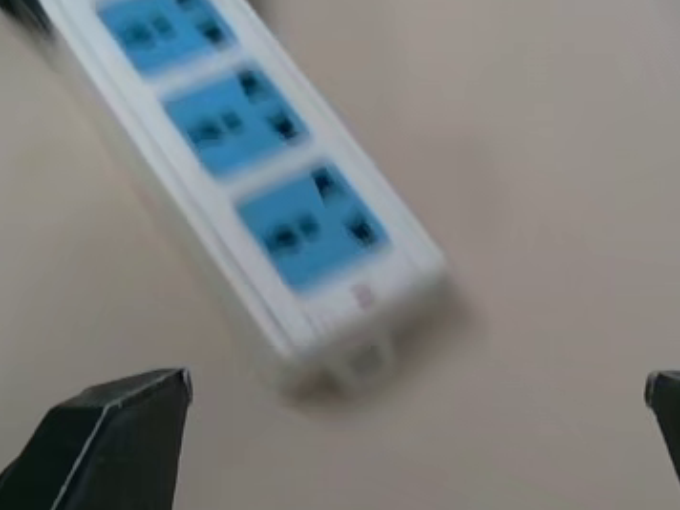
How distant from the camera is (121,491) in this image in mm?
74

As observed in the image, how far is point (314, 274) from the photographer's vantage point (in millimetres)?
214

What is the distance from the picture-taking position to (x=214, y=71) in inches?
9.47

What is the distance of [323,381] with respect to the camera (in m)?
0.225

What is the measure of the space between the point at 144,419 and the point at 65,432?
12 mm

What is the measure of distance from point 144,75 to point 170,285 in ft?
0.211

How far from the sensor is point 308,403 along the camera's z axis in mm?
221

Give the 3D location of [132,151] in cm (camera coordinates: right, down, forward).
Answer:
(-6.3, -3.1, 23.4)

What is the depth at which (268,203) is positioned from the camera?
0.221 meters

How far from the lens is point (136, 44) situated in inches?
9.48

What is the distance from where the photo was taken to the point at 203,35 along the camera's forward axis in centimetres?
24.8

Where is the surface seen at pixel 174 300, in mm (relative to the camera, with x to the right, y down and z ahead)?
(-50, 14, 231)

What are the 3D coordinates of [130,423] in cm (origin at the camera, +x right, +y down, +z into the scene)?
(-2.2, 1.8, 7.8)

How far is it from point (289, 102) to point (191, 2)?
0.162 ft

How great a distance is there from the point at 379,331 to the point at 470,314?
1.68 inches

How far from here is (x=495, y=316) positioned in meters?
0.249

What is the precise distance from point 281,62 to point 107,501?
0.637 ft

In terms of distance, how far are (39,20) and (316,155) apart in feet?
0.335
